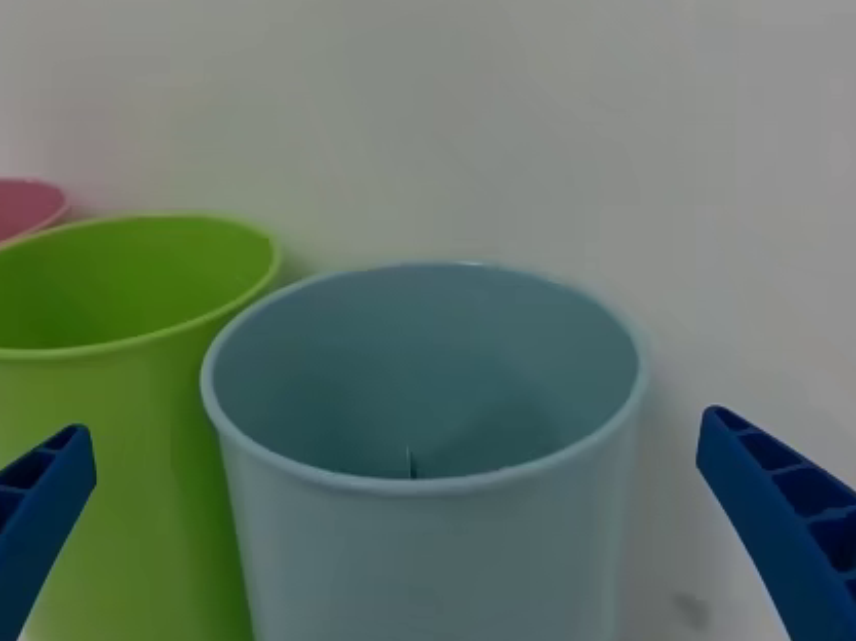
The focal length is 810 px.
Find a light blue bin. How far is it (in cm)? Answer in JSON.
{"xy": [442, 576], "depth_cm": 24.5}
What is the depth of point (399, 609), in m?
0.252
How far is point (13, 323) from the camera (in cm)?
42.6
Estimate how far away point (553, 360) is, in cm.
35.4
